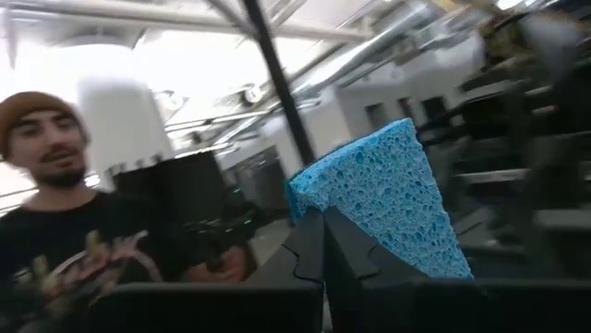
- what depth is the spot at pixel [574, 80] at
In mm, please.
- About 765 mm.
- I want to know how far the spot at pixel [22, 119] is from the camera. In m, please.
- About 0.624 m.
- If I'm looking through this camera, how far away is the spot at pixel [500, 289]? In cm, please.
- About 3.5 cm.
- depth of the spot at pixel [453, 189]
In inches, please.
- About 11.2 in.
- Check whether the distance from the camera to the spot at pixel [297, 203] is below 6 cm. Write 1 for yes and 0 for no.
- 0
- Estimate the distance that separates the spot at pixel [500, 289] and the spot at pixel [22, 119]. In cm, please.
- About 84.5 cm.
